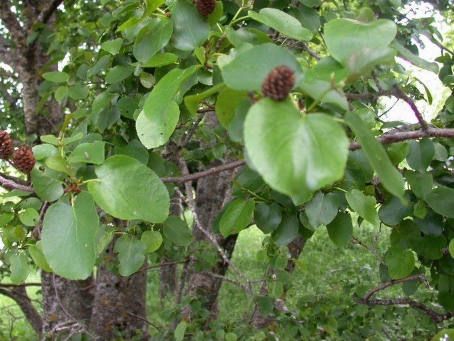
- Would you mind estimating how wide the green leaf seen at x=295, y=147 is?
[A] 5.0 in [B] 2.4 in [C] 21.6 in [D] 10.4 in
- [B] 2.4 in
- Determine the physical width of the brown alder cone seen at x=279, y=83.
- 0.7 in.
